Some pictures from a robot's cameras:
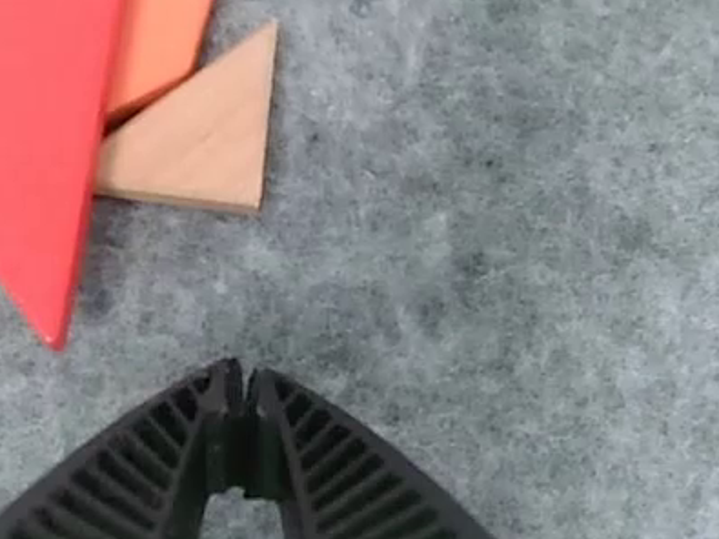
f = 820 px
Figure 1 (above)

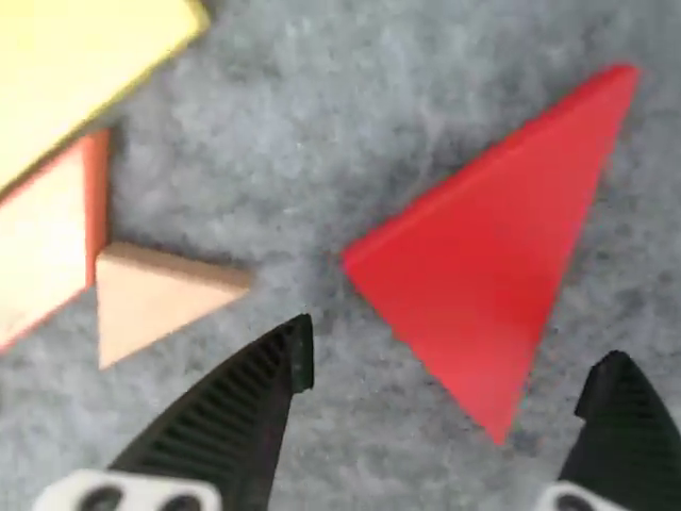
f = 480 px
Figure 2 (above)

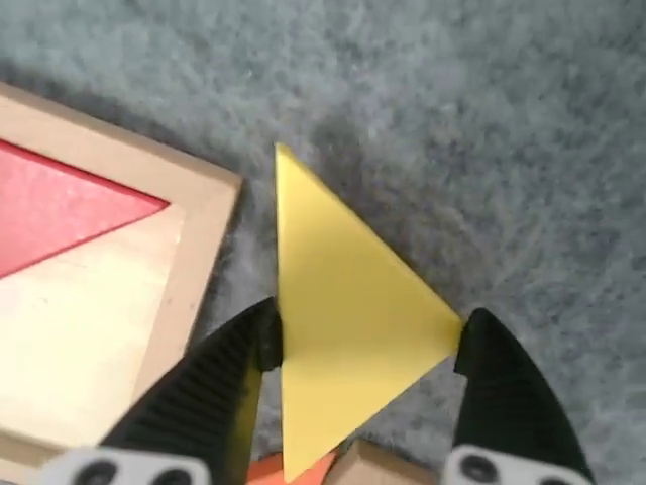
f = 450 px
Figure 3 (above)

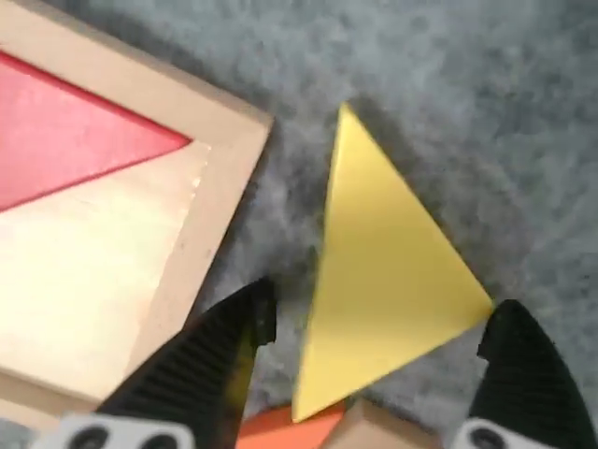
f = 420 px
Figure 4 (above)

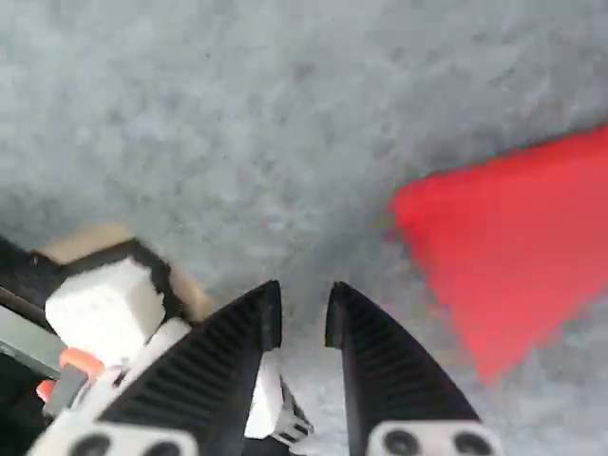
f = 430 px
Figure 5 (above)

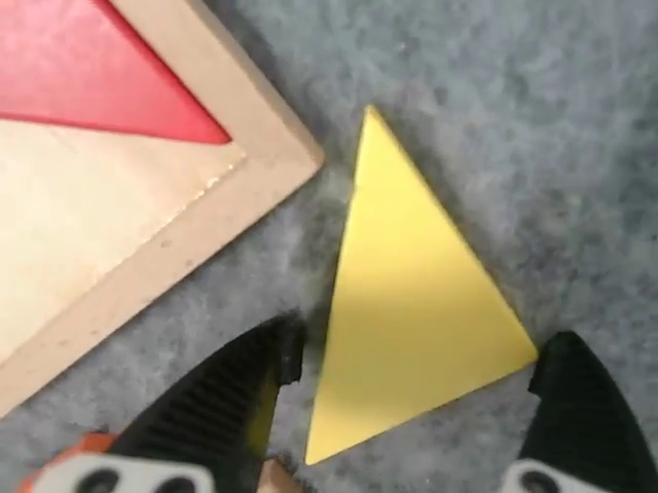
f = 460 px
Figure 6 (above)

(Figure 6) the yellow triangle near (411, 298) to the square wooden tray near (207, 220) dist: 46 millimetres
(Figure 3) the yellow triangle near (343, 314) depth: 109 millimetres
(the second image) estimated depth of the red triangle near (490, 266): 102 millimetres
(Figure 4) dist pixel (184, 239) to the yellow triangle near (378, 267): 46 millimetres
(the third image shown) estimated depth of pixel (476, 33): 100 millimetres
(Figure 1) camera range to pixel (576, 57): 158 millimetres
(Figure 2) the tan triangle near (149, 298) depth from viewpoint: 109 millimetres
